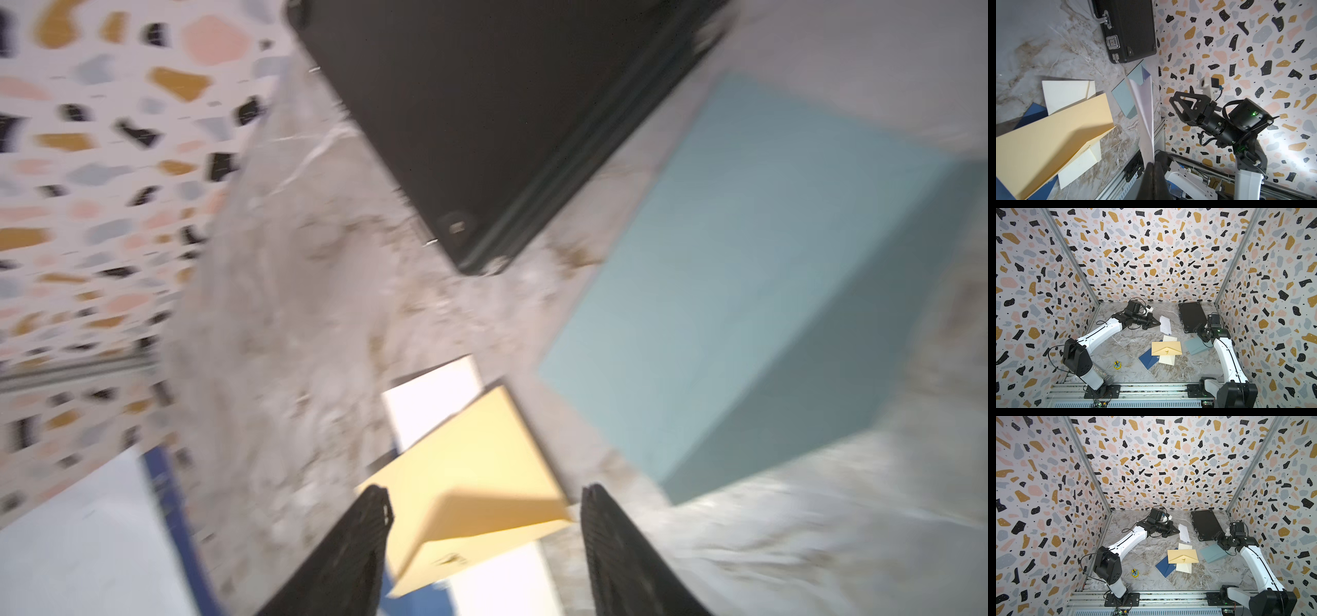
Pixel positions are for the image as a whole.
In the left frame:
Prompt: How far ahead of the fingertips, in the direction they point, is the light-blue envelope near (x=747, y=276) in m? Tell me briefly.
Response: About 0.125 m, forward only.

Prompt: Lateral offset, tool tip to the light-blue envelope near (x=747, y=276) in m? Tell me briefly.
Response: Looks like 0.150 m right.

Prompt: How much higher or lower than the tool line is the light-blue envelope near (x=747, y=276), as seen by the wrist camera in m? Tell me briefly.
Response: Move 0.012 m up.

